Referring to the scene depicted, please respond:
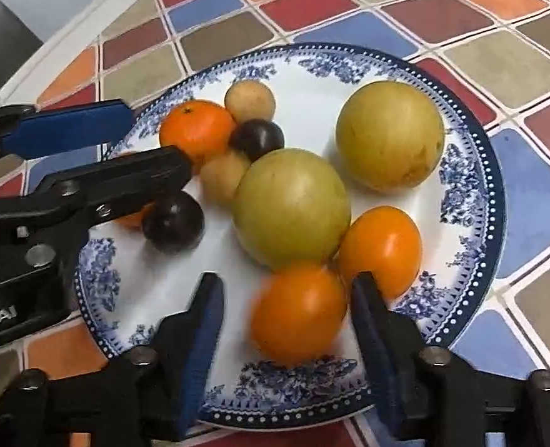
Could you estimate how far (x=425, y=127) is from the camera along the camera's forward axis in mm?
141

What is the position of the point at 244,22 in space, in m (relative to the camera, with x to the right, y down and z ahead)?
(-0.027, -0.166, 0.289)

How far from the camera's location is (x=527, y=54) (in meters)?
0.202

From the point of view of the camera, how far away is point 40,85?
0.332 m

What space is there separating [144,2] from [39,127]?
331 mm

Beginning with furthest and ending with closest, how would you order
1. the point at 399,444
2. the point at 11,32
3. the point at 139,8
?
the point at 11,32, the point at 139,8, the point at 399,444

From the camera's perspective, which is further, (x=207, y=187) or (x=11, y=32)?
(x=11, y=32)

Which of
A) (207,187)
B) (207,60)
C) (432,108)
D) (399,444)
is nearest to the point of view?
(399,444)

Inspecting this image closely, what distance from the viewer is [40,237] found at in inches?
3.27

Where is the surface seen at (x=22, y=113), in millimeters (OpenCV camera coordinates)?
(-101, -40, 124)

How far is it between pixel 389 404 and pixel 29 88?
43.0 centimetres

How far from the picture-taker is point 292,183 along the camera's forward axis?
0.138 metres

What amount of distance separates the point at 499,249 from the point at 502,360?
44 mm

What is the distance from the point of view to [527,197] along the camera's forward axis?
0.511ft

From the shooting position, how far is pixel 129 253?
185 millimetres

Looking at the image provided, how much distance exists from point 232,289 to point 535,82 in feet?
0.703

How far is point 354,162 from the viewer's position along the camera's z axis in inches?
6.13

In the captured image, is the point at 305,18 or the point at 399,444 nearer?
the point at 399,444

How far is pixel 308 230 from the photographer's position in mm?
139

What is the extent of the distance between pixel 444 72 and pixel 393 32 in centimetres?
5.7

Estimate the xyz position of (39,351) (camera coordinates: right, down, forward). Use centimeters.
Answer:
(-12.7, 7.3, 17.4)

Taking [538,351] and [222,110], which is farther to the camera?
[222,110]

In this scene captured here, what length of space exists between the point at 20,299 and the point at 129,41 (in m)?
0.330
